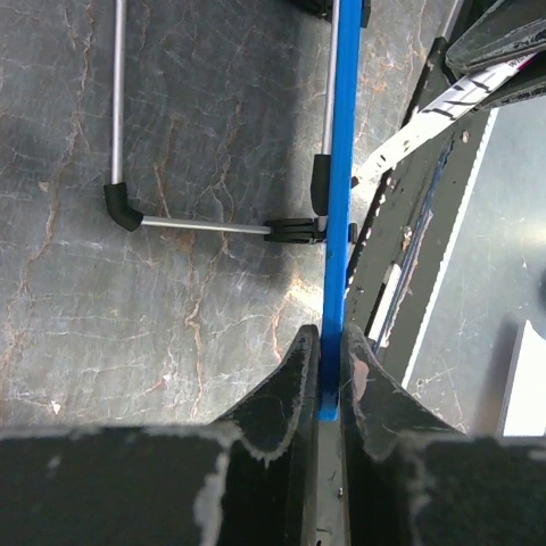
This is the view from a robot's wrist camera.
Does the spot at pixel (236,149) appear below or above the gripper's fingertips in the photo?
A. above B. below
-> A
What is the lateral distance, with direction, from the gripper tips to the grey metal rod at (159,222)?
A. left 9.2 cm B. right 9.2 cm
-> A
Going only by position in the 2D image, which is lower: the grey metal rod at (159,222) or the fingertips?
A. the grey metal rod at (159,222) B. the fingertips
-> B
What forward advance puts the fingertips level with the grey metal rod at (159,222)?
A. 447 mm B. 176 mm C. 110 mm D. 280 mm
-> C
